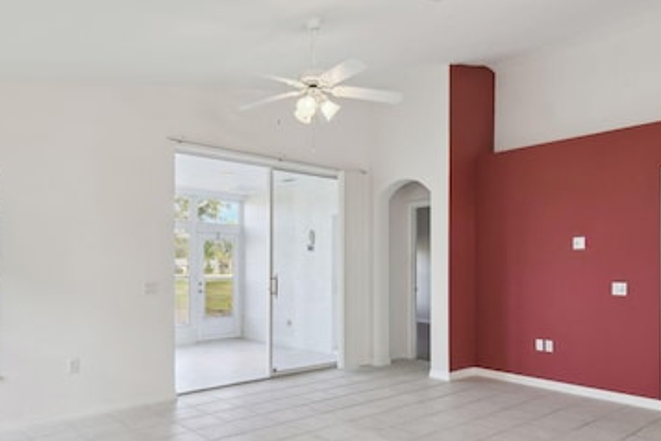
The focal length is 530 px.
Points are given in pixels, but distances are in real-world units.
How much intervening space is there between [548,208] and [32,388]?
516 cm

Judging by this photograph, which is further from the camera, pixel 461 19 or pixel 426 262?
pixel 426 262

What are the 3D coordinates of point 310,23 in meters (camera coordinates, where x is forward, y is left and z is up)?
(3.97, 0.15, 1.39)

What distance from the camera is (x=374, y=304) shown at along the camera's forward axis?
680 centimetres

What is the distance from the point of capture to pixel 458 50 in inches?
213

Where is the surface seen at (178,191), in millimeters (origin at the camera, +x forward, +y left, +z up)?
(8977, 2539, 443)

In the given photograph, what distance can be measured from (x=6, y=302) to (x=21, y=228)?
0.60m

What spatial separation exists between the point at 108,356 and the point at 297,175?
10.7 feet

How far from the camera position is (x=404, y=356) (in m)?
7.25

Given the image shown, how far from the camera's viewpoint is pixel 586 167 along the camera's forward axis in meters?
5.37

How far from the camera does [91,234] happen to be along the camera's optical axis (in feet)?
15.1

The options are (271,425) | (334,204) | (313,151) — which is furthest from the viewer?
(334,204)

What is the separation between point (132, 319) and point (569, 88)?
502 cm

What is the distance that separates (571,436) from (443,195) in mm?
2941

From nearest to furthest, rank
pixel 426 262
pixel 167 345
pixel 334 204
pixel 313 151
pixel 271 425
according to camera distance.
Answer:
pixel 271 425, pixel 167 345, pixel 313 151, pixel 334 204, pixel 426 262

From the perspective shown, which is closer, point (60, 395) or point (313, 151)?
point (60, 395)

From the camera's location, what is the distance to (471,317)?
6145 mm

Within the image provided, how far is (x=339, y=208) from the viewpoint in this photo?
21.8ft

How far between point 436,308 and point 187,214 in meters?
4.85

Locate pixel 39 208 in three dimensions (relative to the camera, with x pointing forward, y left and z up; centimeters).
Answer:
(435, 237, 8)

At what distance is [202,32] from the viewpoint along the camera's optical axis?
390 cm

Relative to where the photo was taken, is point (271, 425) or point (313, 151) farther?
point (313, 151)

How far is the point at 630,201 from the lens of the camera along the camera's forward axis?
502 centimetres
